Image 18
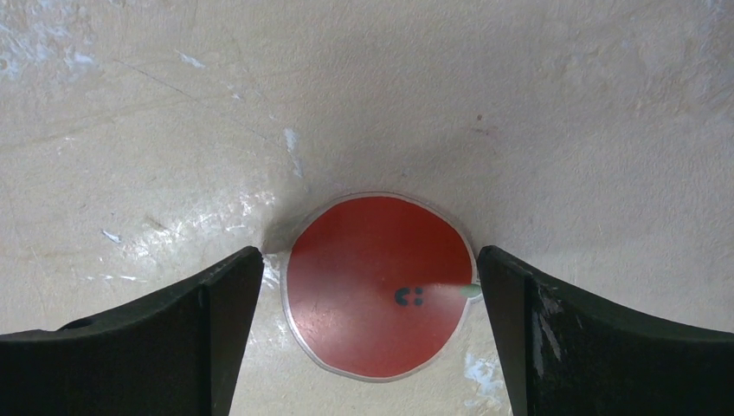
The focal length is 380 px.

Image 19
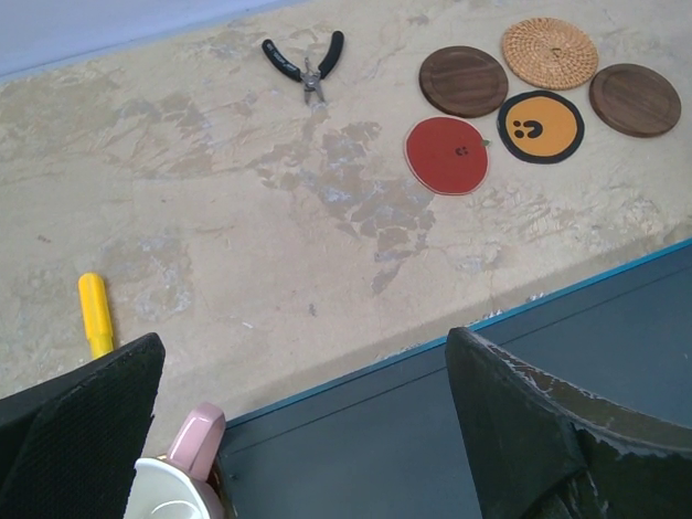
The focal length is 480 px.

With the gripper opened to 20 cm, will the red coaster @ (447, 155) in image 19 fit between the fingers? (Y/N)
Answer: Y
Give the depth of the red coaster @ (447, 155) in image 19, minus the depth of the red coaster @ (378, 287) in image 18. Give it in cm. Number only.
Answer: 29.2
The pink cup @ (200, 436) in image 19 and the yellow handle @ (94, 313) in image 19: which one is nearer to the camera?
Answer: pink cup
